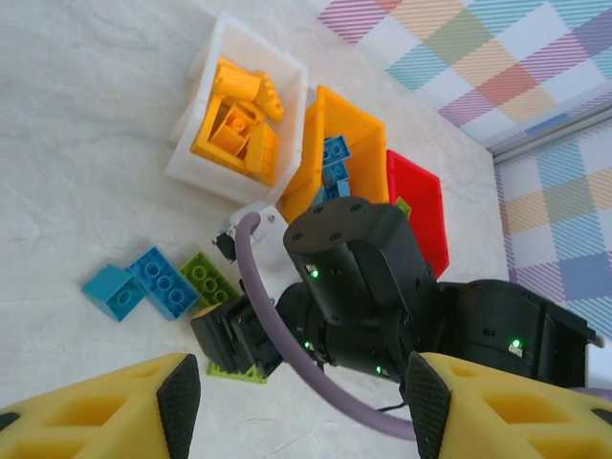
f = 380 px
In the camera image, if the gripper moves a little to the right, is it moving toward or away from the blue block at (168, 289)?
away from
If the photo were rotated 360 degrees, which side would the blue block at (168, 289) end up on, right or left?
left
